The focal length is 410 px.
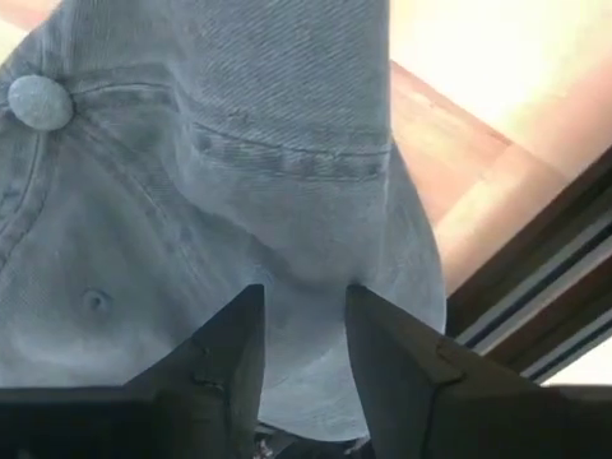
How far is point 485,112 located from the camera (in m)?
0.161

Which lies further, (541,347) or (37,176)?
(541,347)

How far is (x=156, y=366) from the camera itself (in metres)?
0.061

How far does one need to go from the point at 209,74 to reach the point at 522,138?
5.14 inches

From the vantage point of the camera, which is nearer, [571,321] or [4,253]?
[4,253]

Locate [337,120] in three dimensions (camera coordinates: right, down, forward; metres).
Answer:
(0.007, -0.026, 0.101)

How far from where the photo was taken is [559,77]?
15.7 cm

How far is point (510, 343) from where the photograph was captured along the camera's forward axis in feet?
0.756

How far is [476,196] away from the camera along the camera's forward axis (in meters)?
0.185

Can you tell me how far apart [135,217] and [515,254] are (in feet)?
0.570

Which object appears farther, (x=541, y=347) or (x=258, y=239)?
(x=541, y=347)

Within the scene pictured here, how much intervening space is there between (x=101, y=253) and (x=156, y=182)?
2.7cm

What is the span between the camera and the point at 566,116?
168mm

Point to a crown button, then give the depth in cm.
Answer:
(38, 103), 10.8 cm

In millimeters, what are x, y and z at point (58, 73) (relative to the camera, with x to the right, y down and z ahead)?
(-69, -44, 109)

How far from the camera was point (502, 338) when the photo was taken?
0.225 meters

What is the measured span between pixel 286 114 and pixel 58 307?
8.4cm

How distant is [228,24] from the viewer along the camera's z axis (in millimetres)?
93
